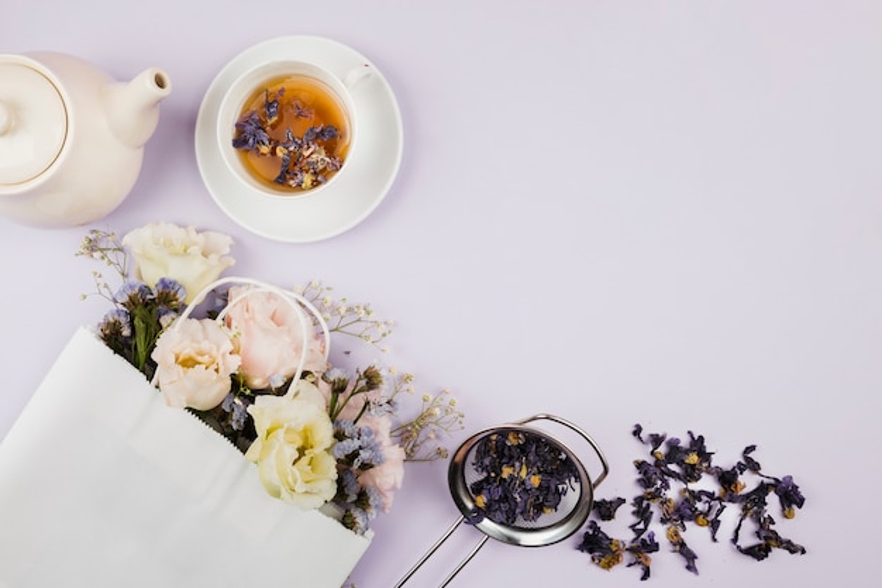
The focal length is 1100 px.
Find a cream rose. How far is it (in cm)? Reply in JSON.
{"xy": [295, 447], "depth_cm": 68.9}
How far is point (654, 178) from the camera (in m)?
0.858
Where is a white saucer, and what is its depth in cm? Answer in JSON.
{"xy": [341, 188], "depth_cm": 80.7}
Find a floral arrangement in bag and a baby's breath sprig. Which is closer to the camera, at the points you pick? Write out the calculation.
Floral arrangement in bag: at (266, 370), depth ≈ 75.6 cm
Baby's breath sprig: at (347, 315), depth ≈ 83.8 cm
Depths: 75.6 < 83.8
Closer to the camera: floral arrangement in bag
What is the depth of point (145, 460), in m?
0.728
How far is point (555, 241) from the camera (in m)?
0.853
